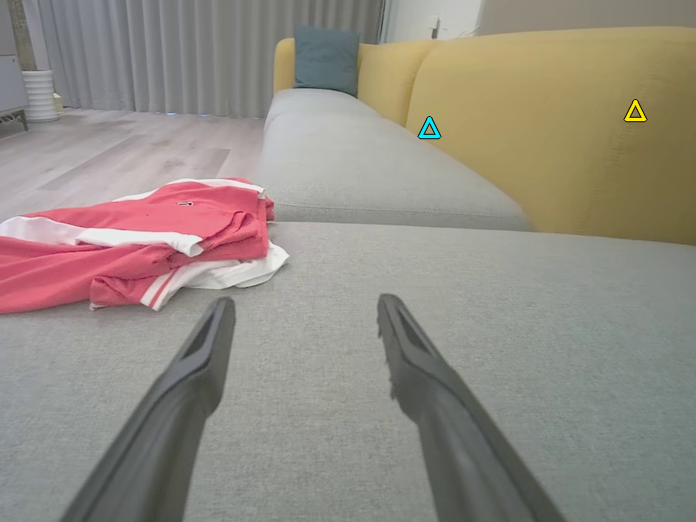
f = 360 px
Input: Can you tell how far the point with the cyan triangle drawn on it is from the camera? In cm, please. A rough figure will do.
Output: roughly 138 centimeters
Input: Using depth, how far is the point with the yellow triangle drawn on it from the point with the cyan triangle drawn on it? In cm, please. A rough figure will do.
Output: roughly 81 centimeters
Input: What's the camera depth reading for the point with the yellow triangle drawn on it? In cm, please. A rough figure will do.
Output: roughly 63 centimeters
